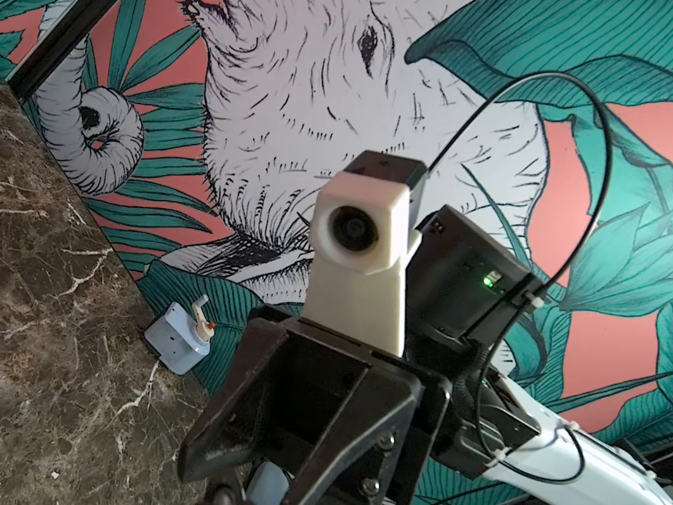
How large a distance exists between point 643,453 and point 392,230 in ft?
2.509

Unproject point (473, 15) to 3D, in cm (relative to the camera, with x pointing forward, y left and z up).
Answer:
(64.8, -16.6, 28.8)

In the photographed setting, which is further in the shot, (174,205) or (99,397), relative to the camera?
(174,205)

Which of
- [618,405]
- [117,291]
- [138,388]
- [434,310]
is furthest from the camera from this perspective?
[618,405]

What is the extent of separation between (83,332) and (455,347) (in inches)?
17.01

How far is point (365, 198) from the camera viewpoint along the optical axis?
0.172 meters

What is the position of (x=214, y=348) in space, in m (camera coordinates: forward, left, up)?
(0.735, 0.222, -0.162)

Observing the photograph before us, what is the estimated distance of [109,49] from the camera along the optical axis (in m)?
0.653

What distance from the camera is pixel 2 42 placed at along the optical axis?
563 millimetres

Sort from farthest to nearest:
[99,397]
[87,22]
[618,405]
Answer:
[618,405]
[87,22]
[99,397]

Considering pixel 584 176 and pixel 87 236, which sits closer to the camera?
pixel 87 236

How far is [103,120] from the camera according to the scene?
67.1 centimetres

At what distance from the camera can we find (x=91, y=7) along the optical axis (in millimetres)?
624

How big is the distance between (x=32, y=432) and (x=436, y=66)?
0.655 meters

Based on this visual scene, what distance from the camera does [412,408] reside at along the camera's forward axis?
0.612ft

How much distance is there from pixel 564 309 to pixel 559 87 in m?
0.284

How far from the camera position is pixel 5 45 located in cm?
57.4

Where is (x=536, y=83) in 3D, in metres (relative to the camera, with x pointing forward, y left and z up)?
(0.660, -0.245, 0.202)

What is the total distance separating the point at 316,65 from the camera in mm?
660

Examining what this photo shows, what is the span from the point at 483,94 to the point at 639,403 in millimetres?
473

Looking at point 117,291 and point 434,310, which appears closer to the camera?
point 434,310

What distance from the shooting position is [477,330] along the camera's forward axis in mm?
271

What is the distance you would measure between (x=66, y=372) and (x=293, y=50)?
0.525 metres
